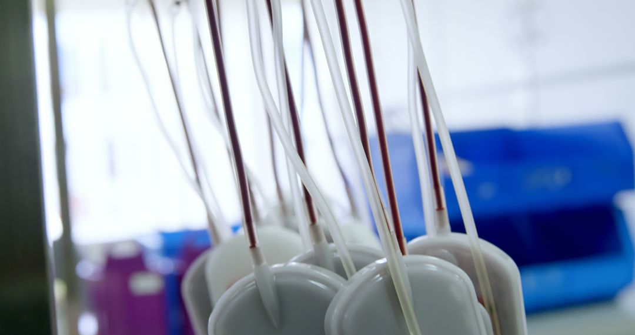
Estimate depth: the point at (7, 242). Give it in mm. Use a full sentence.
From the lens, the point at (7, 242) is about 368 mm away.
Is the plastic tubing at (419, 146) nearer to the point the photo was taken from than the point at (262, 275)?
no
Tell me how far into the scene the point at (36, 156) sits, measured from the camera. Give it in mm. Use a full sentence.
Seen from the camera, the point at (36, 156) lies at a depth of 371 mm.
For this image, is the point at (507, 287) less than 200 mm away from the camera?
no
